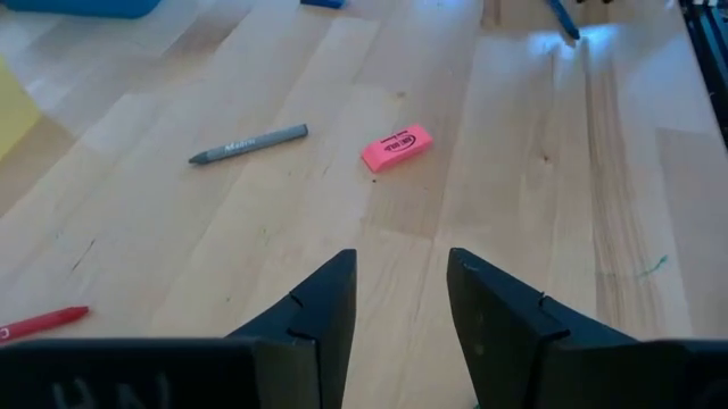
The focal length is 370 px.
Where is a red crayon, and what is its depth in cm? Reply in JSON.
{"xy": [40, 324], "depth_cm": 20.4}
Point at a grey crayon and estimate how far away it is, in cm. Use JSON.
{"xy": [248, 143], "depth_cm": 27.4}
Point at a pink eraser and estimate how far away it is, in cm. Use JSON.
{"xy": [396, 148], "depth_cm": 26.6}
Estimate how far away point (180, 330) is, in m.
0.20
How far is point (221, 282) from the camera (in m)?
0.22
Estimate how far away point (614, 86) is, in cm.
30.8
